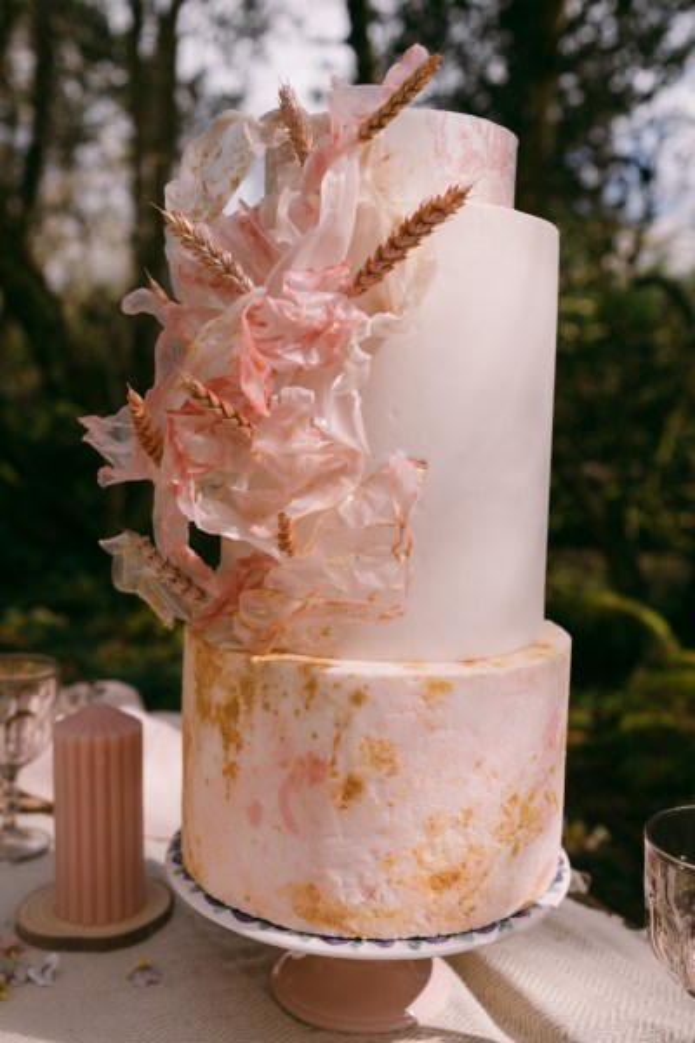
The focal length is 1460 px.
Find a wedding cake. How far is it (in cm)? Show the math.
Position in the image: (357, 513)
Opposite edges: (336, 89), (377, 937)
Apparent span = sqrt((377 - 336)**2 + (937 - 89)**2) = 849 px
Actual span ~ 44.4 cm
Distance = focal length * actual span / apparent span = 1460 * 44.4 / 849 = 76.4 cm
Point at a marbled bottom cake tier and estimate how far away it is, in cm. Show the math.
Position in the image: (374, 786)
Opposite edges: (186, 790), (562, 783)
Apparent span = sqrt((562 - 186)**2 + (790 - 783)**2) = 376 px
Actual span ~ 19.7 cm
Distance = focal length * actual span / apparent span = 1460 * 19.7 / 376 = 76.5 cm
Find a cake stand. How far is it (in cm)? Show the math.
Position in the image: (358, 962)
Opposite edges: (171, 885), (553, 906)
Apparent span = sqrt((553 - 171)**2 + (906 - 885)**2) = 383 px
Actual span ~ 21.9 cm
Distance = focal length * actual span / apparent span = 1460 * 21.9 / 383 = 83.5 cm
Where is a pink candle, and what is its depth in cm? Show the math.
Position in the image: (98, 816)
Opposite edges: (98, 704), (98, 923)
Apparent span = 923 - 704 = 219 px
Actual span ~ 13.7 cm
Distance = focal length * actual span / apparent span = 1460 * 13.7 / 219 = 91.3 cm
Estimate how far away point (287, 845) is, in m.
0.765
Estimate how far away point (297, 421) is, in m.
0.728
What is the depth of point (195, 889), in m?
0.817
